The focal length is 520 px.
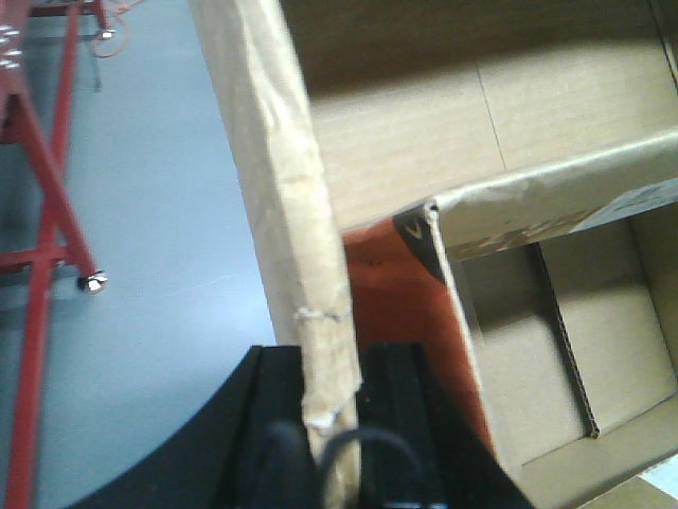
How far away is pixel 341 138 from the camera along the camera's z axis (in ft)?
0.957

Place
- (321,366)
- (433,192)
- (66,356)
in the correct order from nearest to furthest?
(321,366)
(433,192)
(66,356)

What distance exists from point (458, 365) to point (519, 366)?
17.6 cm

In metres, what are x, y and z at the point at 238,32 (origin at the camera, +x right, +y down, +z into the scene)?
(-0.020, -0.046, 0.120)

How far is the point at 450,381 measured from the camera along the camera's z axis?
0.157 meters

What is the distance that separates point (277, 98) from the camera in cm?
11.4

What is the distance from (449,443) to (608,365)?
290mm

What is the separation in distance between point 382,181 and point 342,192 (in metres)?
0.025

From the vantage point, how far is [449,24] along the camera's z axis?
0.316 meters

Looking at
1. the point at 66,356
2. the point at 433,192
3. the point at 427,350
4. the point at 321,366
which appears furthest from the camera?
the point at 66,356

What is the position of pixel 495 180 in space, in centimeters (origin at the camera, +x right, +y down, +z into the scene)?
(5.3, -1.6, 16.4)

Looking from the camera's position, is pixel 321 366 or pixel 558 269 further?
pixel 558 269

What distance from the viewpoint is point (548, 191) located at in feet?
0.597

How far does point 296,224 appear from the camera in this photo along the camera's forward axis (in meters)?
0.112

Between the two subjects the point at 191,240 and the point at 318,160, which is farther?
the point at 191,240

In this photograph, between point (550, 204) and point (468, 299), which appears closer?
point (550, 204)

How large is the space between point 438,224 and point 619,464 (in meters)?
0.224

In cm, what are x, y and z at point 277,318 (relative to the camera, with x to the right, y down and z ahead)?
(-1.4, 2.4, 14.5)

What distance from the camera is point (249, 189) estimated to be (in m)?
0.138

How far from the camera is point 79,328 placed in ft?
3.980

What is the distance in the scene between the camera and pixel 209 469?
0.236 feet

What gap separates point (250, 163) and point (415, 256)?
0.060m

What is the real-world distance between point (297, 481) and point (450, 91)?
0.274 metres
